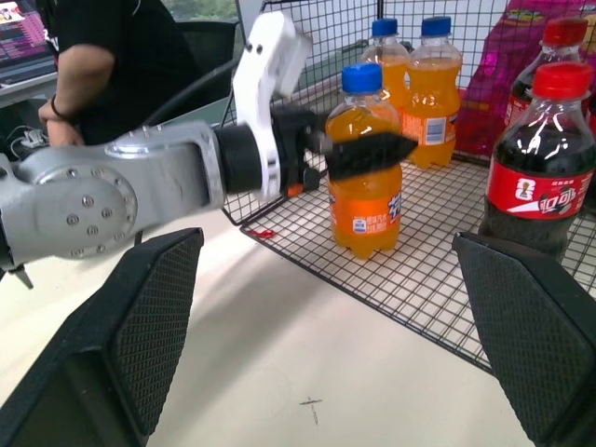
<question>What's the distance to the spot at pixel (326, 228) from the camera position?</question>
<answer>It's about 0.382 m away.</answer>
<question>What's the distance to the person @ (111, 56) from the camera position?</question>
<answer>It's about 0.818 m away.</answer>
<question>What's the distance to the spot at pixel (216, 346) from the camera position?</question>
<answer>It's about 0.281 m away.</answer>
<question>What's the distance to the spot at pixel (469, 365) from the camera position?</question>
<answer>It's about 0.241 m away.</answer>
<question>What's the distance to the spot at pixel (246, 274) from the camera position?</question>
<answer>It's about 0.343 m away.</answer>
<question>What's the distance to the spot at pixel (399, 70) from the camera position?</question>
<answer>It's about 0.417 m away.</answer>
